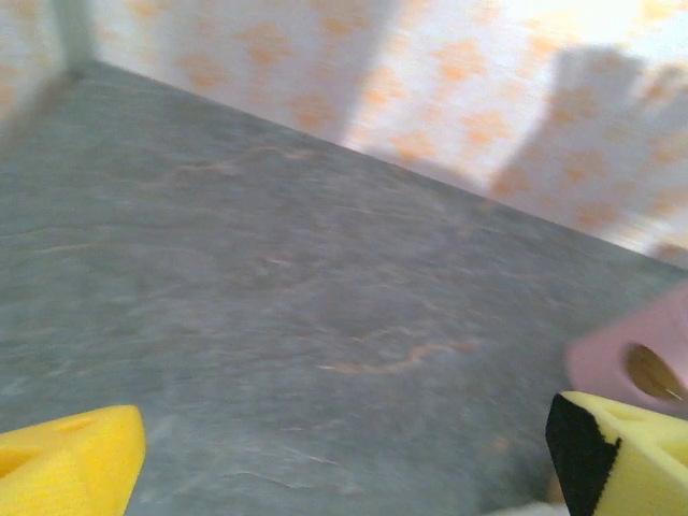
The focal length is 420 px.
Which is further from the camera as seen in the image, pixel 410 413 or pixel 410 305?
pixel 410 305

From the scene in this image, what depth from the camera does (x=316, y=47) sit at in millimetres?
483

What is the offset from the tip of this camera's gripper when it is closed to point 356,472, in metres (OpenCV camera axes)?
(0.013, 0.142, 0.255)

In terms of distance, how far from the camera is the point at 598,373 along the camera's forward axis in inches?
17.26

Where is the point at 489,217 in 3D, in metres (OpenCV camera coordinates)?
(0.210, -0.058, 0.586)

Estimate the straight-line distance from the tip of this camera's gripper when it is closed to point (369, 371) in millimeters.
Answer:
319

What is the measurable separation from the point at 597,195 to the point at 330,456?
498 millimetres

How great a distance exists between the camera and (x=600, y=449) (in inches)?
2.92

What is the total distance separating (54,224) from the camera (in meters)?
0.394

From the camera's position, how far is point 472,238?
552 mm

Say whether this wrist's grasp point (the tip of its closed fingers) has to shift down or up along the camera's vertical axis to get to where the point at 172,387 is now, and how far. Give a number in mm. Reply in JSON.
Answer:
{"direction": "down", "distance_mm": 70}

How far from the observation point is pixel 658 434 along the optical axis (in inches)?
2.72

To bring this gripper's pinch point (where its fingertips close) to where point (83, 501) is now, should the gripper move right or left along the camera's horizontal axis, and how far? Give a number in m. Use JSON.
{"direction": "left", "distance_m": 0.047}

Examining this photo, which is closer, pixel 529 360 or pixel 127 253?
pixel 127 253

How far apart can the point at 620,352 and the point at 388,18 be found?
41.7 centimetres

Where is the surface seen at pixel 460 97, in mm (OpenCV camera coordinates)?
(145, -193, 502)

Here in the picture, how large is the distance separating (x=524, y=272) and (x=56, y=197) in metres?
0.539

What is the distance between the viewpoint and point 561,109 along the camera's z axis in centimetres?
49.4

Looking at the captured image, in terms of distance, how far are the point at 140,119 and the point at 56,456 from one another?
1.672ft

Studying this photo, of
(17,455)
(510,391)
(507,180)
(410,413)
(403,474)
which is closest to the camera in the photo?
(17,455)

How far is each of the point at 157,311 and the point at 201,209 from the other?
12.6 centimetres

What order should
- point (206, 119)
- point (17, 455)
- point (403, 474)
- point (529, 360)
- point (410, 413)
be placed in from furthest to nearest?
point (206, 119) → point (529, 360) → point (410, 413) → point (403, 474) → point (17, 455)

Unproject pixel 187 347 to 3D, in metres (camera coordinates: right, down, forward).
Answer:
(-0.131, 0.077, 0.366)

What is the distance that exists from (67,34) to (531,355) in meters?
0.651

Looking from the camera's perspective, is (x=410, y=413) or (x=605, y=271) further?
(x=605, y=271)

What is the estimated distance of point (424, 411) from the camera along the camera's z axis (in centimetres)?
39.7

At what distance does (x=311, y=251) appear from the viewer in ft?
1.522
